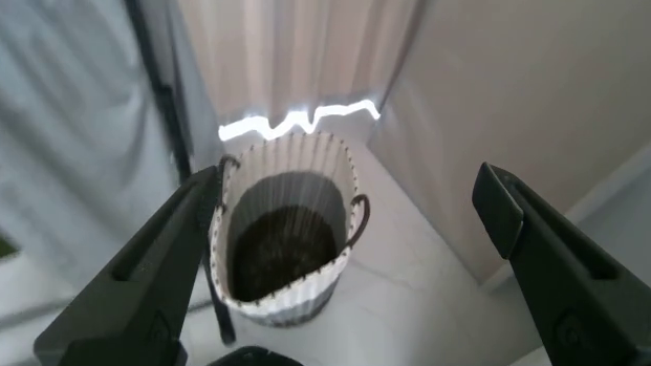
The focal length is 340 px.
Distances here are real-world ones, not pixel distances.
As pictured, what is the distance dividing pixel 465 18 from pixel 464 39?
0.06 m

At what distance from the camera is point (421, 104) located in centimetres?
132.7

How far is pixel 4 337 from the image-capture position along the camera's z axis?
2.991 ft

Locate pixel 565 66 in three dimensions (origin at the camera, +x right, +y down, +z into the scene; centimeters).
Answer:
(62.6, -30.4, 88.6)

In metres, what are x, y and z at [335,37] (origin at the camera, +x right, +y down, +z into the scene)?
(0.040, -0.625, 1.452)

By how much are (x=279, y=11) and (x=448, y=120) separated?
73.4cm

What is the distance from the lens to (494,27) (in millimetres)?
1018

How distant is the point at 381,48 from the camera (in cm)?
158.5

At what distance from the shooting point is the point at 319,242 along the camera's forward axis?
1.17 meters

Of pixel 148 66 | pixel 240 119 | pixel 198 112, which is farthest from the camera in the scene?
pixel 240 119

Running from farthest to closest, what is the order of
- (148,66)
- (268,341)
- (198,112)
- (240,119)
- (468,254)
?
1. (240,119)
2. (468,254)
3. (268,341)
4. (198,112)
5. (148,66)

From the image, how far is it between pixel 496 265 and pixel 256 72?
1.17m

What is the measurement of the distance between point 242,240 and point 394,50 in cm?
113.0

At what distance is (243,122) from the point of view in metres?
1.60

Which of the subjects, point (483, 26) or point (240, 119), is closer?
point (483, 26)

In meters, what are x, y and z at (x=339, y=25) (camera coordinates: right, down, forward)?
(0.052, -0.657, 1.414)

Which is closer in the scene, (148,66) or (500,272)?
(148,66)

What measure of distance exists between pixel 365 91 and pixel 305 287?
1.32m

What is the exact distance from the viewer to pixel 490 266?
3.909 ft

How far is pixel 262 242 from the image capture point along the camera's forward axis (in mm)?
1130

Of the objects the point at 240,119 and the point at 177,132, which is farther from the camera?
the point at 240,119

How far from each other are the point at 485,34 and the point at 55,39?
1079 millimetres

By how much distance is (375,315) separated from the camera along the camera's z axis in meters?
1.12
